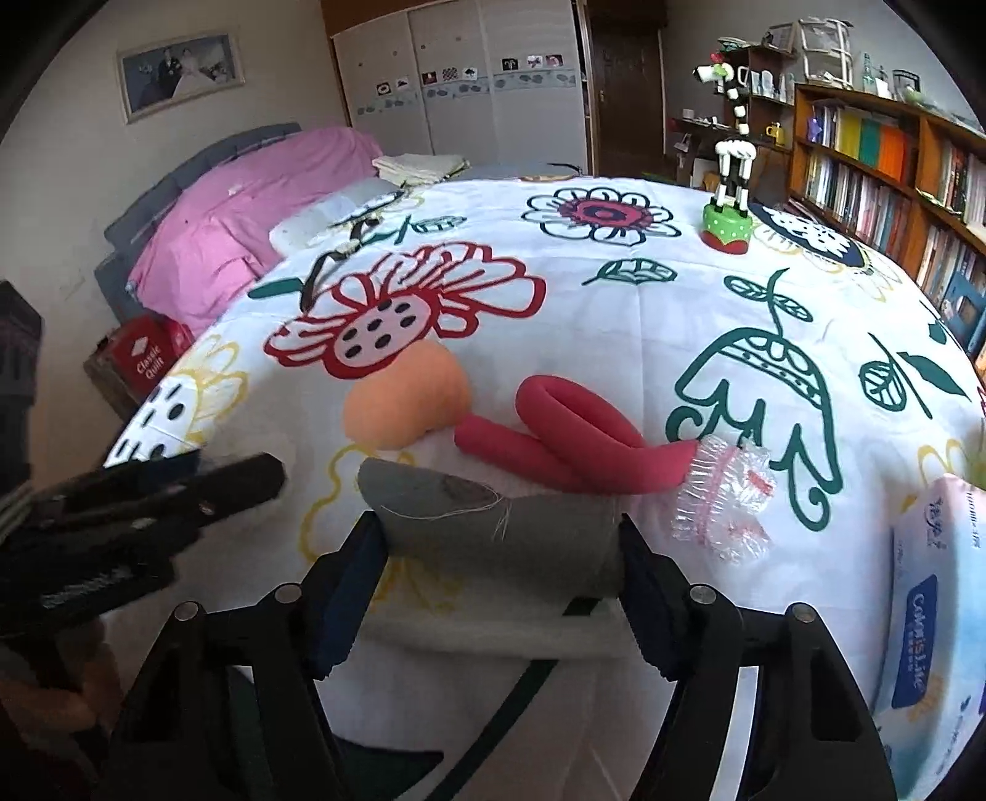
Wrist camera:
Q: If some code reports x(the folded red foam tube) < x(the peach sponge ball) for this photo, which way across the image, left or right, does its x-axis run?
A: Left
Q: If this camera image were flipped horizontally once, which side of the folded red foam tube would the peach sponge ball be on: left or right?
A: Right
